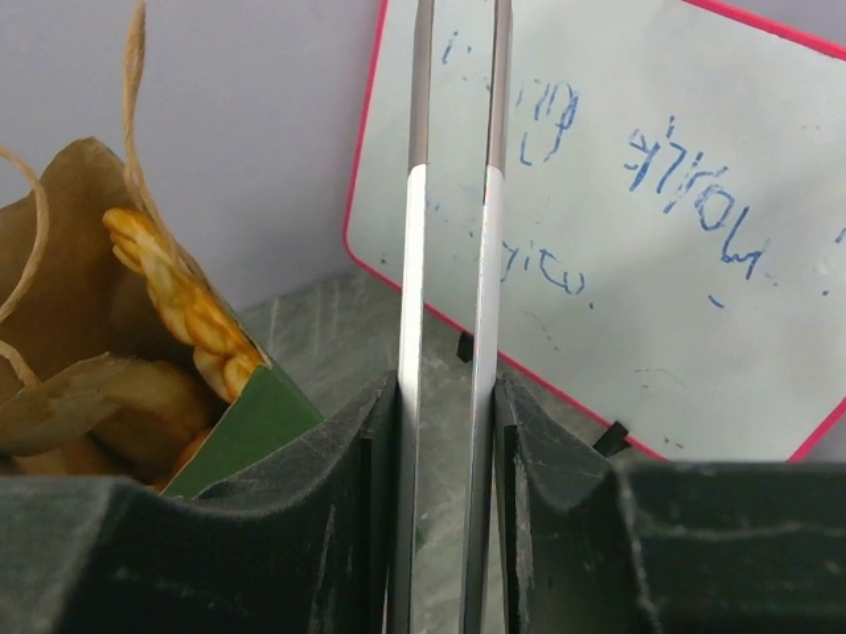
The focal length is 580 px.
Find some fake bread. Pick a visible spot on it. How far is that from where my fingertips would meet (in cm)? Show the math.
Where the fingertips would meet: at (449, 386), depth ≈ 14.9 cm
Fake bread: at (225, 355), depth ≈ 32.8 cm
Ahead = object depth - fingertip depth = 32.8 - 14.9 = 17.9 cm
Right of the fingertips ≈ -13.6 cm
Down from the fingertips ≈ 0.5 cm
Distance = √(ahead² + right² + down²) = √(17.9² + (-13.6)² + 0.5²) = 22.5 cm
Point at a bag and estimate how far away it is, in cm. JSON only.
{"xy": [97, 373], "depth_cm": 25.7}
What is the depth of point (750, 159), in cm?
33.6
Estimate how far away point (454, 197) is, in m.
0.461
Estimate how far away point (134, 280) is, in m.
0.360
